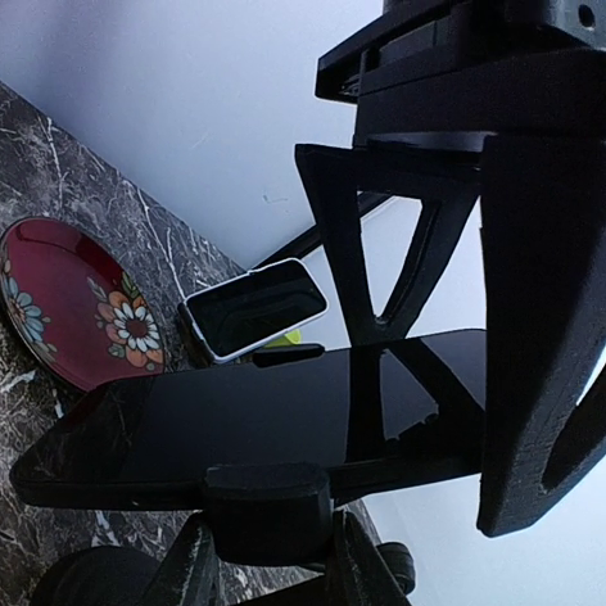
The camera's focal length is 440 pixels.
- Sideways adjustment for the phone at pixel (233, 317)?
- Roughly 3.9 cm to the left.
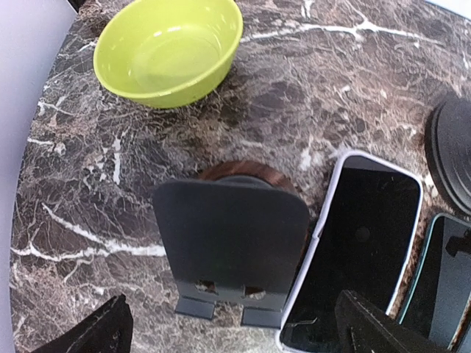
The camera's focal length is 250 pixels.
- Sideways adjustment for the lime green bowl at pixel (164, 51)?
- Roughly 6.0 cm to the left.
